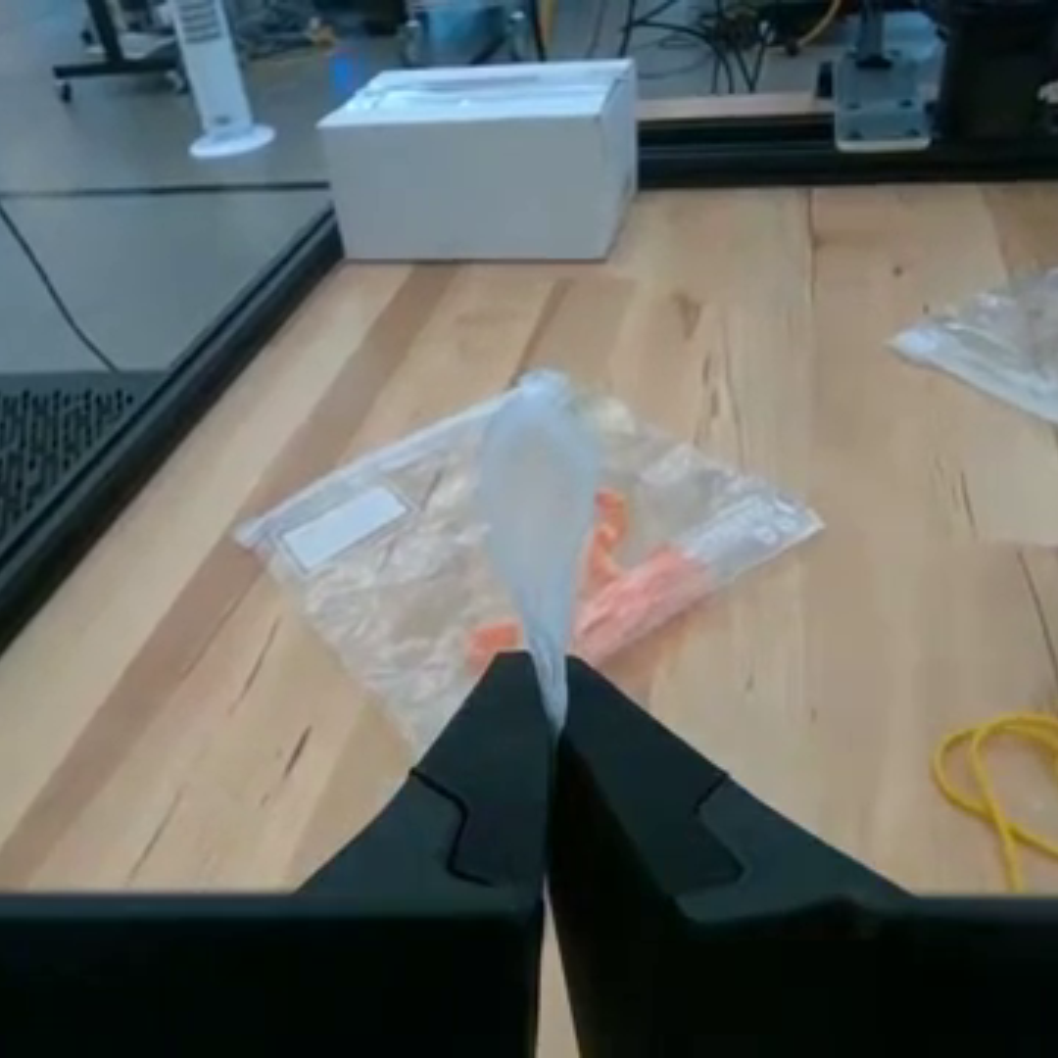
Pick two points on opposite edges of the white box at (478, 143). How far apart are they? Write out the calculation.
Physical size: about 10.8 cm
Endpoints: (475, 69), (484, 257)
Size in pixels = sqrt((484 - 475)^2 + (257 - 69)^2) = 188 px
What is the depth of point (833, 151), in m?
0.548
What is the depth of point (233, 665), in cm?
32.2
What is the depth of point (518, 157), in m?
0.494
